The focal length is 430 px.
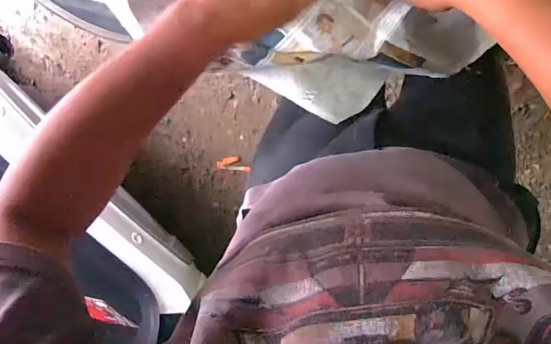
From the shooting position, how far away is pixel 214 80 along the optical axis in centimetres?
166.2

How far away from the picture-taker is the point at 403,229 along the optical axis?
27.3 cm

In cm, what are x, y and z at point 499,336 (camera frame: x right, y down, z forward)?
(11.7, 9.6, 19.8)

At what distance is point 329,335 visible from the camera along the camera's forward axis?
0.205 m

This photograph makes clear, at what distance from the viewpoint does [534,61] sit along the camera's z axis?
0.910ft

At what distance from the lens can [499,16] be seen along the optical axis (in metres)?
0.284

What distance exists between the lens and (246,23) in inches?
14.00

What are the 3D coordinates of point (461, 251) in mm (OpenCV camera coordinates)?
(114, 54, 247)

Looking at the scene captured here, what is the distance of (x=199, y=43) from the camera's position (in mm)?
344

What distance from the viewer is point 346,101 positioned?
1.973ft

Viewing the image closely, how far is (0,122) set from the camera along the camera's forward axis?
106.7 cm
